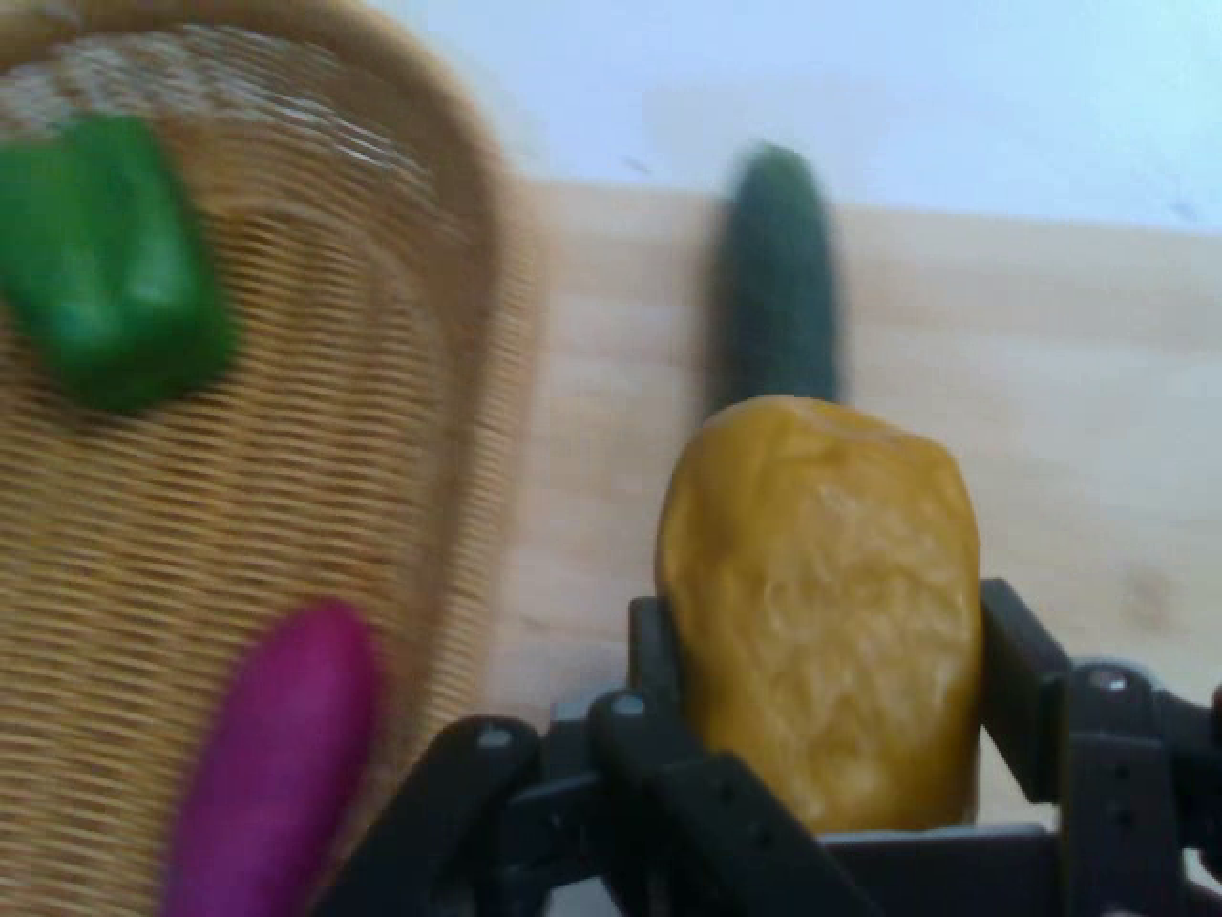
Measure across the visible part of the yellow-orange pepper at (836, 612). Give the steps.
True size: about 4.4 cm
Opposite edges: (674, 618), (979, 607)
Size in pixels = sqrt((979 - 674)^2 + (618 - 607)^2) = 305 px
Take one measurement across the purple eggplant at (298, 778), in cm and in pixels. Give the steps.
True size: about 4.1 cm
Opposite edges: (206, 739), (352, 801)
Size in pixels = sqrt((352 - 206)^2 + (801 - 739)^2) = 159 px
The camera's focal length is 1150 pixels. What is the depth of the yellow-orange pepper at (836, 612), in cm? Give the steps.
Distance from the camera = focal length * true size / size in pixels = 1150 * 4.4 / 305 = 16.6 cm
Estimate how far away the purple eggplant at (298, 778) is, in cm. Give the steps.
Distance from the camera = focal length * true size / size in pixels = 1150 * 4.1 / 159 = 29.7 cm
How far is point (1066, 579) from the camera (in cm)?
34.3
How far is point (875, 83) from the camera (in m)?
0.42
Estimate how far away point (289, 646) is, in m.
0.32
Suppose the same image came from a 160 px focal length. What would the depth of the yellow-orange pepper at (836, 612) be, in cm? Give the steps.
Distance from the camera = focal length * true size / size in pixels = 160 * 4.4 / 305 = 2.3 cm
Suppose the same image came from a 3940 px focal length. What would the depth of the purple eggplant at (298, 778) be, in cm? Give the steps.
Distance from the camera = focal length * true size / size in pixels = 3940 * 4.1 / 159 = 101.6 cm
